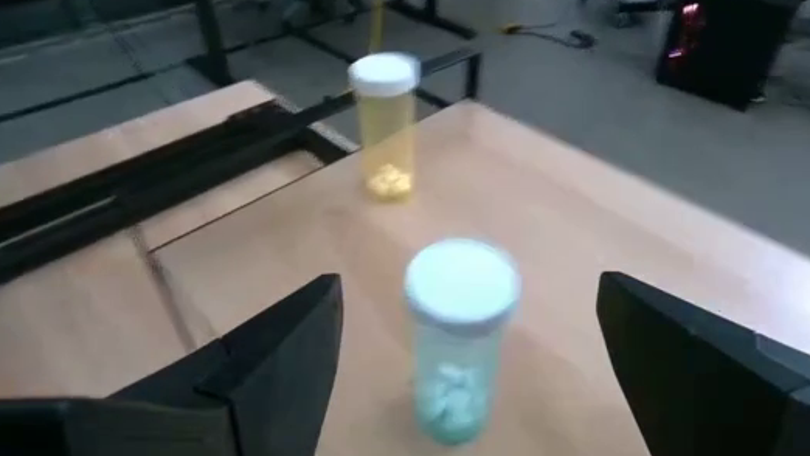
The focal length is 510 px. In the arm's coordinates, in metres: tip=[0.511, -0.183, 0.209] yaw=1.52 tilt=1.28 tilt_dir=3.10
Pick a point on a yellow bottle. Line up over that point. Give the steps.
Yellow bottle: pixel (387, 124)
Going straight down, the gripper lands at: (471, 426)
Gap right in the image ≈ -0.030 m
Gap up in the image ≈ 0.118 m
Image right, in the arm's axes = (cos(yaw), sin(yaw)) = (cos(1.52), sin(1.52)) = (0.051, 0.999)
Image up, in the arm's axes = (-sin(yaw), cos(yaw)) = (-0.999, 0.051)
Move = gap right × image right + gap up × image up = -0.030 × (0.051, 0.999) + 0.118 × (-0.999, 0.051) = (-0.119, -0.024) m
New position = tip + move = (0.511, -0.183) + (-0.119, -0.024) = (0.392, -0.207) m
Length of the move = √((-0.119)² + (-0.024)²) = 0.121 m
Lined up already (within 0.02 m)? 0.121 ≥ 0.02, so no
